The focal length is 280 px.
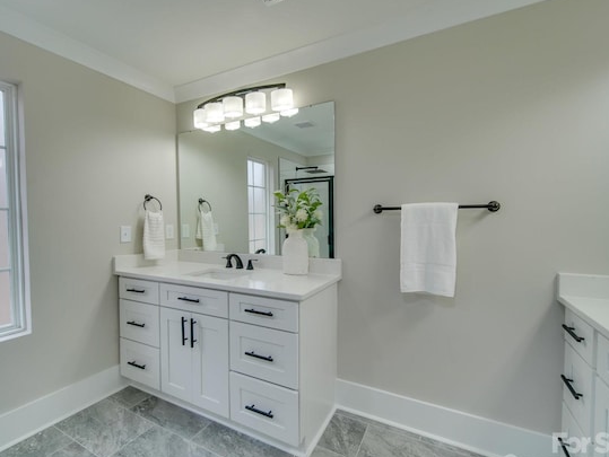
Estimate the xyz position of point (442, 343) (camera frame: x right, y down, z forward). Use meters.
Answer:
(0.78, 0.65, 1.57)

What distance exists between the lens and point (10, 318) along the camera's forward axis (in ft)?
5.42

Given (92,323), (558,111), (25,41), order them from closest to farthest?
(558,111) → (25,41) → (92,323)

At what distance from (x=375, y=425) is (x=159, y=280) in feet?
5.35

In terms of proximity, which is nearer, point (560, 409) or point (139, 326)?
point (560, 409)

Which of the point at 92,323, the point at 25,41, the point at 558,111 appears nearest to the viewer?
the point at 558,111

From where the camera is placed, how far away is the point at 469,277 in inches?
59.2

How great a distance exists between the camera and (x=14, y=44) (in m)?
1.56

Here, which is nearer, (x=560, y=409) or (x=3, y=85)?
(x=560, y=409)

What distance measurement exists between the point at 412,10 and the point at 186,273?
2166 millimetres

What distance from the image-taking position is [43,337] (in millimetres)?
1701

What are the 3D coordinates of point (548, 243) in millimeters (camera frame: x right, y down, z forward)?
(1186, 72, 1339)

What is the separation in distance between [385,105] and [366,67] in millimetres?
278

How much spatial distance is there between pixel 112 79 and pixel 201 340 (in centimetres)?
194

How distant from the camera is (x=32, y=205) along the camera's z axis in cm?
164

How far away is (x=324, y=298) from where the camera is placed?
65.2 inches

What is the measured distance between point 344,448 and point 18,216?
89.8 inches

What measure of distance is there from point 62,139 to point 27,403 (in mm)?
1582

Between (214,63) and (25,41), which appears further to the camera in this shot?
(214,63)

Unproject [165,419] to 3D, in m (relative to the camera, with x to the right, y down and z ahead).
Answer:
(-0.87, 1.19, 1.75)

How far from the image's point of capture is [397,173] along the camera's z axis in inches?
65.2

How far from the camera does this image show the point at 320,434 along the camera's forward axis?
1614mm

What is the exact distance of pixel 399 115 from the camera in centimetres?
164
